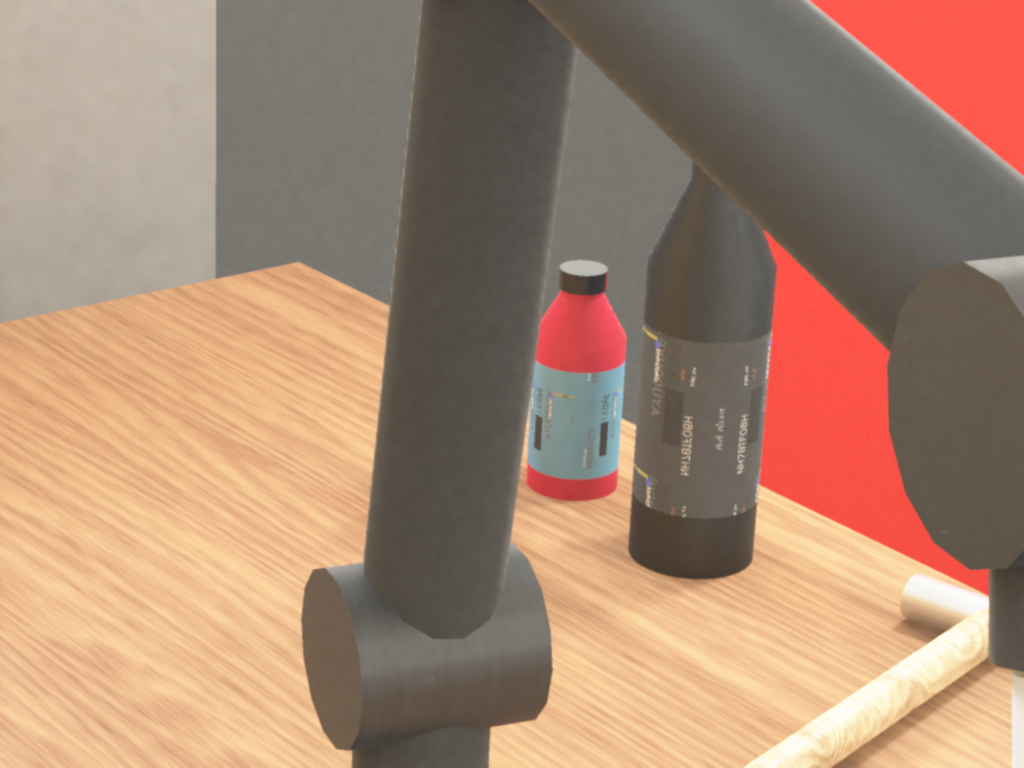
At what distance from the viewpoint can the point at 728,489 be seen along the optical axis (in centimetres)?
155.0

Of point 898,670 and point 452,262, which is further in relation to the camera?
point 898,670

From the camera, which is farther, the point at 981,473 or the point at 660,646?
the point at 660,646

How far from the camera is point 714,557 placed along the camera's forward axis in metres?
1.564

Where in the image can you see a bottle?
(702, 388)

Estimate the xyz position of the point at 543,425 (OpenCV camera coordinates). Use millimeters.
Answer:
(20, 26, 1657)

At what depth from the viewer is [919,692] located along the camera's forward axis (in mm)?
1409

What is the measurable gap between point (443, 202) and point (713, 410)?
21.25 inches

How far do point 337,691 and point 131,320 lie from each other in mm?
847

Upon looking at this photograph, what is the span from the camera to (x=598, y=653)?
1.472m

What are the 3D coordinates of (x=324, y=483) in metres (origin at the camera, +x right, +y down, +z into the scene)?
(-0.119, 0.063, 1.676)

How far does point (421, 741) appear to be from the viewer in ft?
3.739

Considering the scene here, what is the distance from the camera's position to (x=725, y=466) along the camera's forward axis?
1.543 metres

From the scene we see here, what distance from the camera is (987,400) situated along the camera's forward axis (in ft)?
2.204

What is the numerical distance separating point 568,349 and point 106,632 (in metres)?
0.346

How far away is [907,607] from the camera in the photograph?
151.6cm

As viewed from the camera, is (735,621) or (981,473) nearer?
(981,473)

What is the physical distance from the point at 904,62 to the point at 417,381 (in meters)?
1.971
